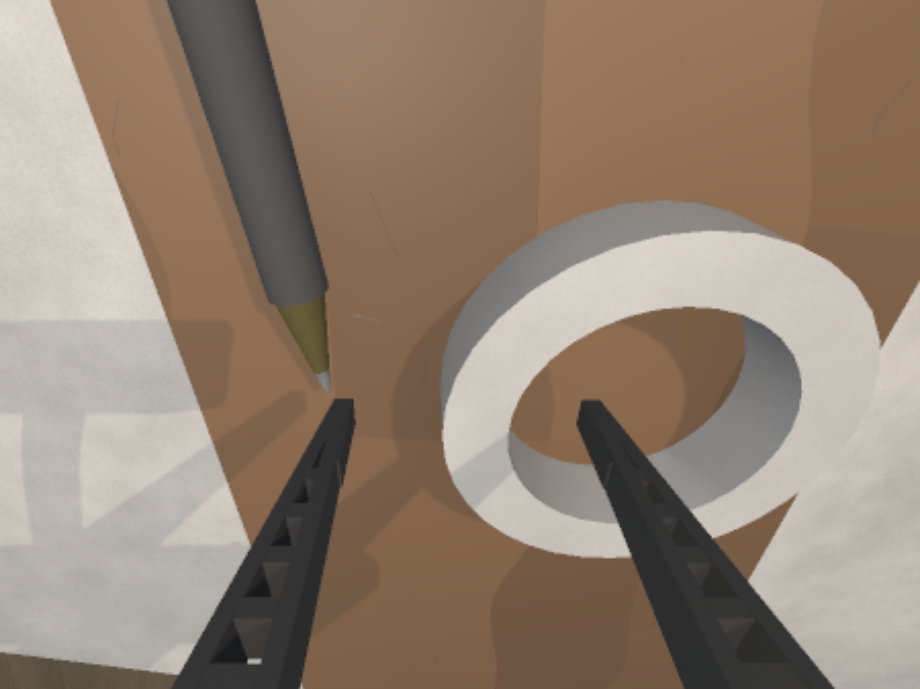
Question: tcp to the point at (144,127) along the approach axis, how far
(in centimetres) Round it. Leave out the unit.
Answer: 3

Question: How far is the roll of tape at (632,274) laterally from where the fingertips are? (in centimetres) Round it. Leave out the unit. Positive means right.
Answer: 4

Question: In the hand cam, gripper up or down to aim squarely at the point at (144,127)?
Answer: up

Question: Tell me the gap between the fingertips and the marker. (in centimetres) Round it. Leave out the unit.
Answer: 8

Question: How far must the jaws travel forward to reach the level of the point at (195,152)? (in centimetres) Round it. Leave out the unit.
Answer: 3

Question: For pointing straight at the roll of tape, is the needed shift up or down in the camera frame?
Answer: up

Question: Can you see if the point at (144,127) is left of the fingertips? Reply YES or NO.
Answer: YES.

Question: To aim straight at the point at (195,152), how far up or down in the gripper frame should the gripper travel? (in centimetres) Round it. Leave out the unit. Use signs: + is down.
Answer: -5

